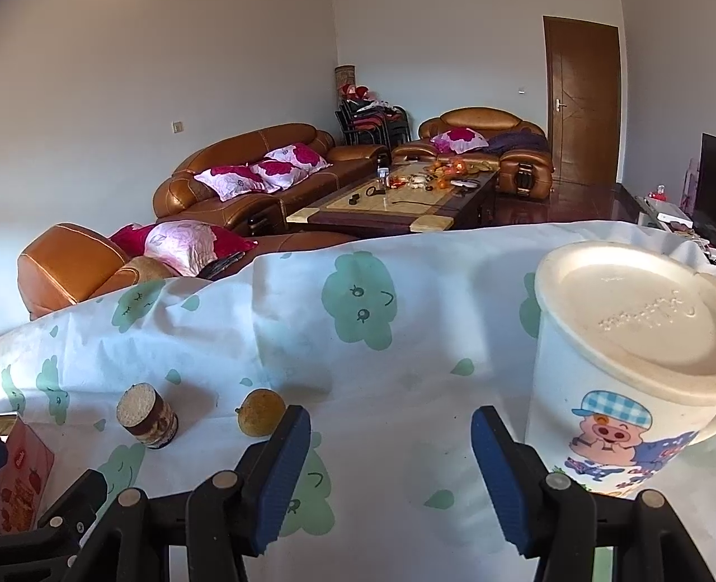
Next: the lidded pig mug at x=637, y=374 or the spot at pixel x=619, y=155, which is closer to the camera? lidded pig mug at x=637, y=374
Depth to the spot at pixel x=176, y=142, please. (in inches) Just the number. 92.4
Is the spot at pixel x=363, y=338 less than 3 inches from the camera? no
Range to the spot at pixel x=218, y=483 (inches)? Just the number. 2.6
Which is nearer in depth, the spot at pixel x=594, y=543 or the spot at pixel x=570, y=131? spot at pixel x=594, y=543
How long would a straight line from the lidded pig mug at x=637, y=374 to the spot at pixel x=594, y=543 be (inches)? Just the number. 1.9
